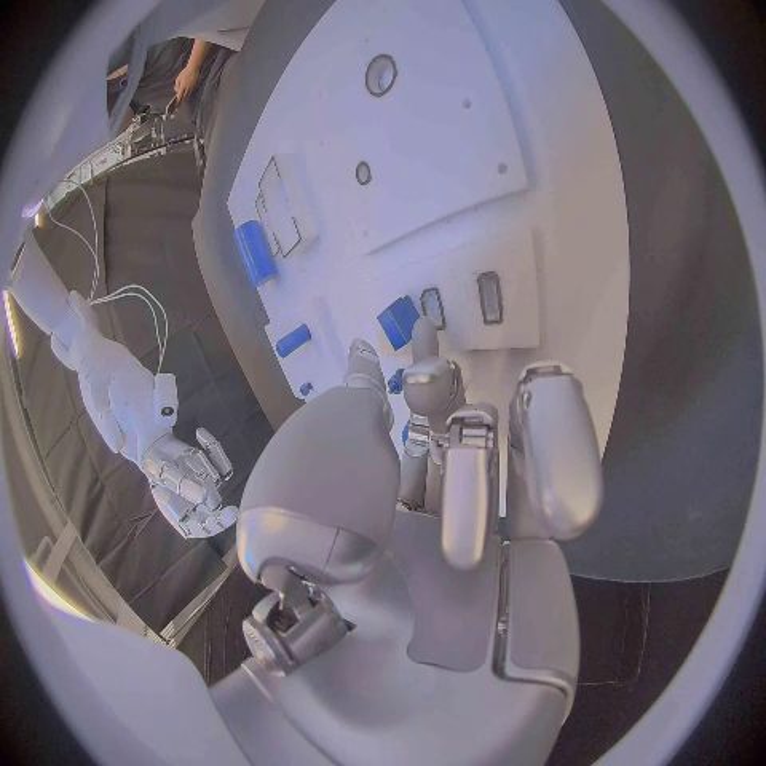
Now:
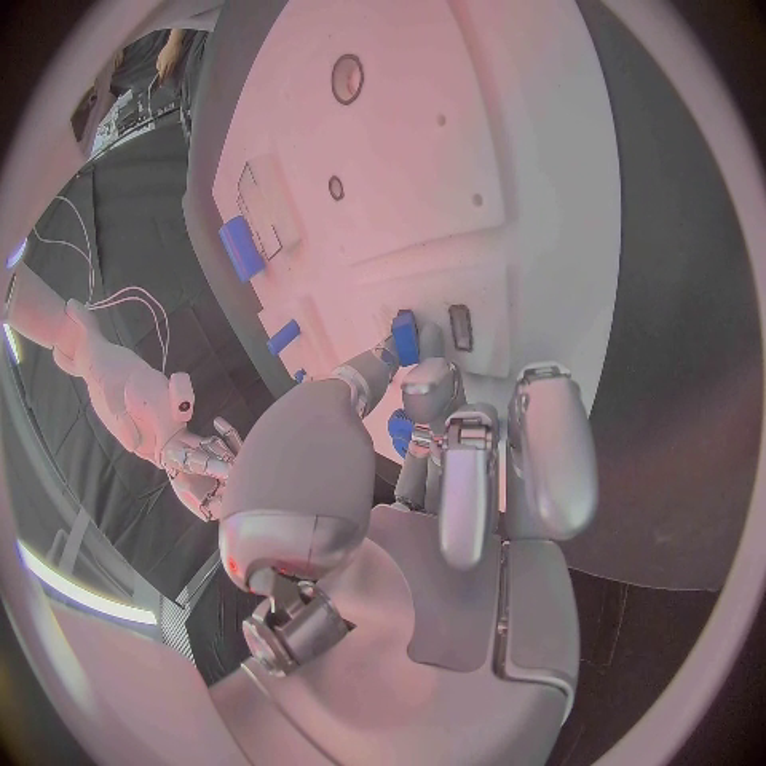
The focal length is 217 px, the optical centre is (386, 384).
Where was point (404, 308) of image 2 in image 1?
[428, 288]
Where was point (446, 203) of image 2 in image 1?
[473, 174]
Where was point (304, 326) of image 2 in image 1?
[314, 329]
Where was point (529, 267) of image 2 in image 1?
[551, 229]
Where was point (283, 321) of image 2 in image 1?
[292, 326]
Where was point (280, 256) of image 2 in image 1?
[295, 253]
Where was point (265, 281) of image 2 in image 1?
[276, 288]
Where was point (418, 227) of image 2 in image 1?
[446, 200]
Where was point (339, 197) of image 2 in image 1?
[365, 181]
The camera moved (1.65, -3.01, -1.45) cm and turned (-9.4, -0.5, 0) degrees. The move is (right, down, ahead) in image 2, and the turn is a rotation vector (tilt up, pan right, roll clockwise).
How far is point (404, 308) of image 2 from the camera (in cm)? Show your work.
In image 1: (428, 288)
Lens distortion: too large to triangulate
Depth by eye ≈ 13.6 cm
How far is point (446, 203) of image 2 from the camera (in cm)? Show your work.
In image 1: (473, 174)
Lens distortion: too large to triangulate
Depth by eye ≈ 8.3 cm
